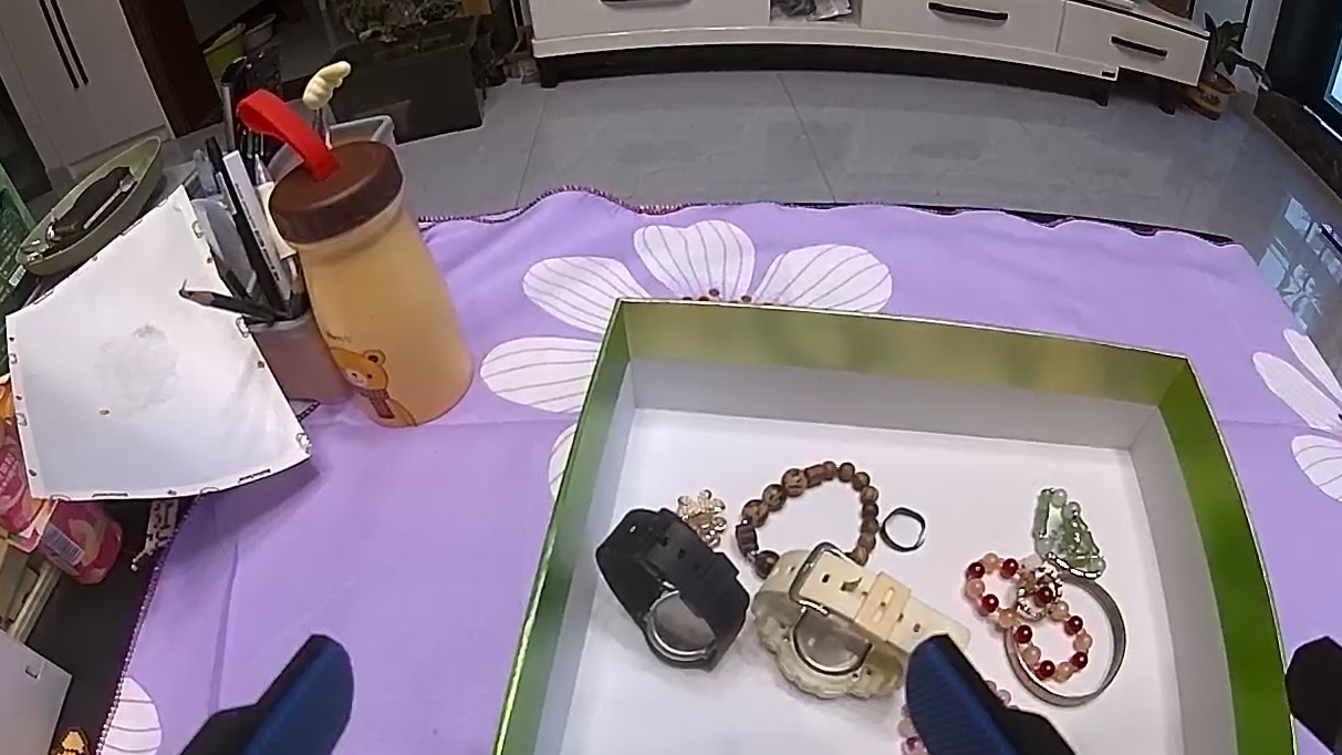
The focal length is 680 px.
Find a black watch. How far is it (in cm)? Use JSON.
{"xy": [684, 595], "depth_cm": 21.6}
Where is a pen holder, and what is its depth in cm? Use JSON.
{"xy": [297, 354], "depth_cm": 33.0}
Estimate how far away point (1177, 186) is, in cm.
125.0
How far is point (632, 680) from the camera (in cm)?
25.8
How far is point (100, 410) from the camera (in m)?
0.28
